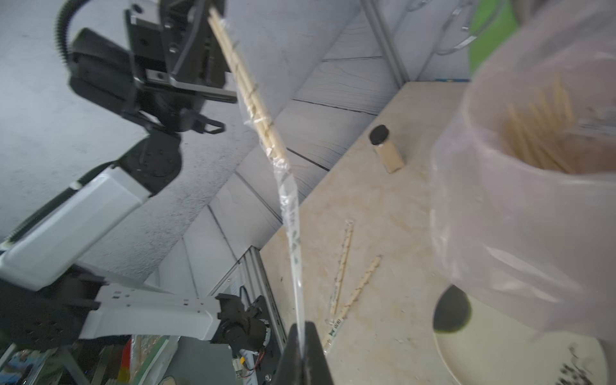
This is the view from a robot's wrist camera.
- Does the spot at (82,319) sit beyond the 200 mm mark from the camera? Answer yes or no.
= yes
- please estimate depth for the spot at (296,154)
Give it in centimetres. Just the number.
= 66.8
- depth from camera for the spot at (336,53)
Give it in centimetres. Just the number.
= 59.0
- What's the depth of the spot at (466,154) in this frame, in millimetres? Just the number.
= 180
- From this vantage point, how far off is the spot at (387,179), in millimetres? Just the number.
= 518
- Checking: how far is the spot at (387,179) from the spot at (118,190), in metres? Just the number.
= 0.501
